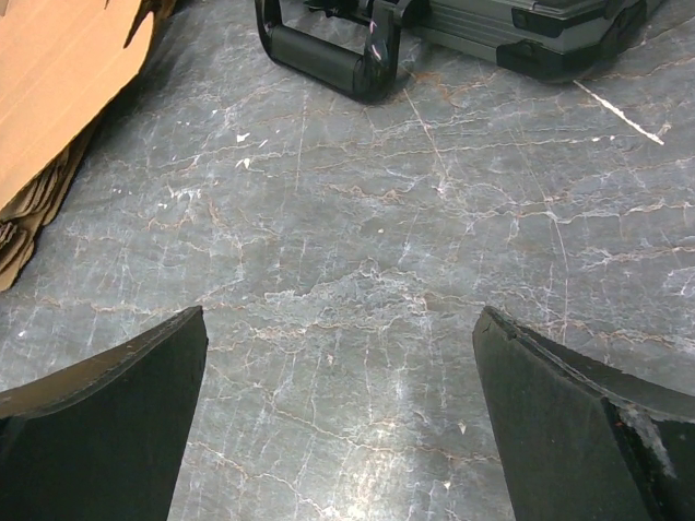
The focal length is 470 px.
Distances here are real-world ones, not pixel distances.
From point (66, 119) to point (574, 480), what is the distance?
1.442ft

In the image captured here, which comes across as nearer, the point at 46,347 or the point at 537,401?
the point at 537,401

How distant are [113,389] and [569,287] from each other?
186mm

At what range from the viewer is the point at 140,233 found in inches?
13.59

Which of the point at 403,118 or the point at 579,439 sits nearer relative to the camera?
the point at 579,439

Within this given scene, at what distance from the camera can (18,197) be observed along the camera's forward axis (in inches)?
15.08

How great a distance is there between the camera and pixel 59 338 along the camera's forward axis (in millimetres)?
337

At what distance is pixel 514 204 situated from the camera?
23.4cm

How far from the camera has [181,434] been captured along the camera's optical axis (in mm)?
124

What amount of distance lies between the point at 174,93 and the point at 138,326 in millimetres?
206

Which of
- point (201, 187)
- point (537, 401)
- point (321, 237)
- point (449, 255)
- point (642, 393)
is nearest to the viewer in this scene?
point (642, 393)

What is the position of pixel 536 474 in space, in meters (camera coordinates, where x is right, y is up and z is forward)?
(0.041, -0.046, 0.102)

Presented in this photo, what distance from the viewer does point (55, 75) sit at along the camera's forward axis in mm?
439

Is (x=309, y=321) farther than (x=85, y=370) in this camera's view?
Yes

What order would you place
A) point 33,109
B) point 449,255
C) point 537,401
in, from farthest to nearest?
point 33,109
point 449,255
point 537,401

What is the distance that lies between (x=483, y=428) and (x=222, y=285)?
17.3 centimetres

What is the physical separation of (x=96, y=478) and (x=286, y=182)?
23.8 cm

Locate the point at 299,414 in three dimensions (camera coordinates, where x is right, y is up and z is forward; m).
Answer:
(-0.024, -0.077, 0.237)

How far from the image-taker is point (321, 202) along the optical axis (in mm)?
285

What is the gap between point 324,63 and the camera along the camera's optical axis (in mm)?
301

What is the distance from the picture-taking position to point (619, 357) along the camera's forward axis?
0.620 feet

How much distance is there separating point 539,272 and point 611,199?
0.047 m

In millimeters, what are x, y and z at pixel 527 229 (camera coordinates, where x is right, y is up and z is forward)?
(86, 15, 226)
